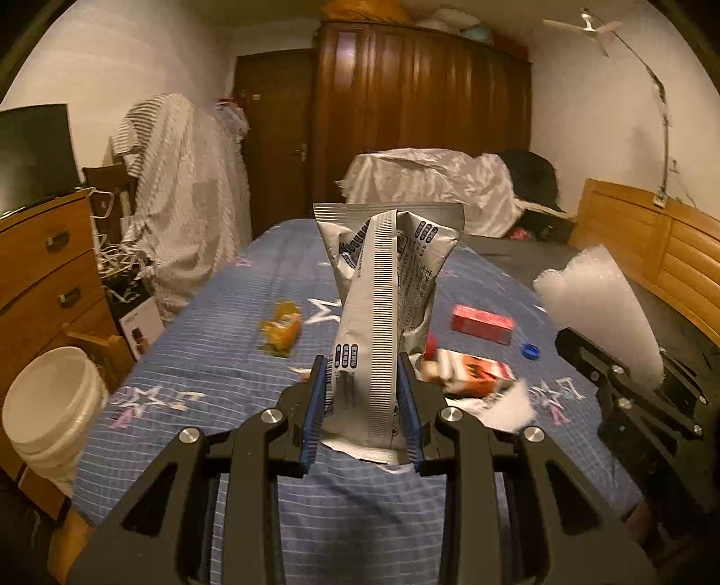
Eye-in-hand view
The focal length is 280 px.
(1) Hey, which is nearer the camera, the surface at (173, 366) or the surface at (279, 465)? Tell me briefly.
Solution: It looks like the surface at (279, 465) is nearer.
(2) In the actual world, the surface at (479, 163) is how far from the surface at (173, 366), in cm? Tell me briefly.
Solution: Roughly 201.2 centimeters in a straight line.
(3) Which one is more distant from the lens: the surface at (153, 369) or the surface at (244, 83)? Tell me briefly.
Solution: The more distant is the surface at (244, 83).
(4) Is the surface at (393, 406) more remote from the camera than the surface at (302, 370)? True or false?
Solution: false
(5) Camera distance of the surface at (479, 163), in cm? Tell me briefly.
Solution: Roughly 164.8 centimeters from the viewpoint.
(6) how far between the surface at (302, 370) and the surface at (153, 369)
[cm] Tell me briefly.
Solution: About 22.4 centimeters, straight-line.
